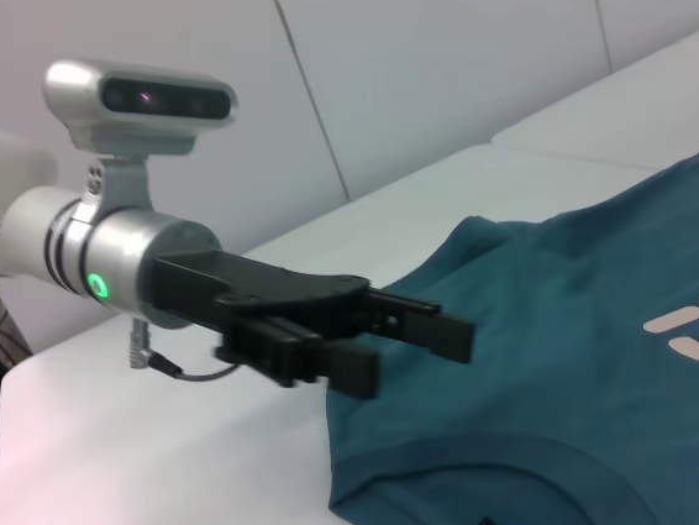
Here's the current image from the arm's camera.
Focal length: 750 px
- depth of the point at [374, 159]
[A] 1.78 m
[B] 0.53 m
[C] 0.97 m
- C
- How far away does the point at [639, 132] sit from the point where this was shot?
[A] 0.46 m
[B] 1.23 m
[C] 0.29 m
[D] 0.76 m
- D
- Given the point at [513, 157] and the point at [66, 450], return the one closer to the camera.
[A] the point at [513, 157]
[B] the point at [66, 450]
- B
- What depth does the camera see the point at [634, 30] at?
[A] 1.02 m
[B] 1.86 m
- A
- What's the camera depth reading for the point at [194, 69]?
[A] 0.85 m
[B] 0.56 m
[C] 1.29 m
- A
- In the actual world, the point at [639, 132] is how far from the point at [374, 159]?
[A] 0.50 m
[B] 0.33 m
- B
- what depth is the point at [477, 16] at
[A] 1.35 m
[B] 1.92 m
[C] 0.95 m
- C
